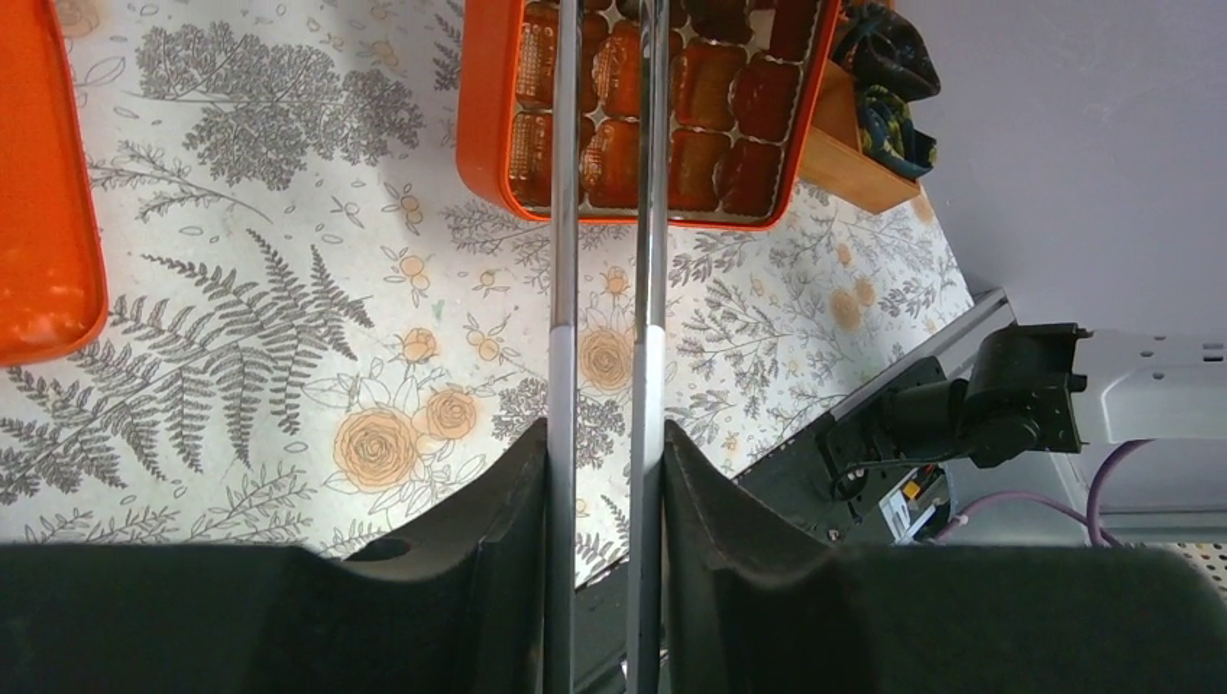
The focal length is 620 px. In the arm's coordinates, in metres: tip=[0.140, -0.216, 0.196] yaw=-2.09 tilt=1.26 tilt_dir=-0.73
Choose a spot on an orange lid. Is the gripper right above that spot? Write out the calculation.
Orange lid: pixel (52, 285)
Going straight down, the gripper lands at: (399, 498)
Gap right in the picture ≈ -0.147 m
Gap up in the picture ≈ 0.075 m
Picture right, in the arm's axes = (cos(yaw), sin(yaw)) = (cos(-2.09), sin(-2.09)) = (-0.496, -0.868)
Picture up, in the arm's axes = (-sin(yaw), cos(yaw)) = (0.868, -0.496)
Move = gap right * picture right + gap up * picture up = -0.147 * (-0.496, -0.868) + 0.075 * (0.868, -0.496) = (0.138, 0.090) m
Target = tip + move = (0.140, -0.216) + (0.138, 0.090) = (0.278, -0.126) m
Length of the move = sqrt(0.138^2 + 0.090^2) = 0.165 m
Lined up (within 0.02 m)? 0.165 >= 0.02, so no
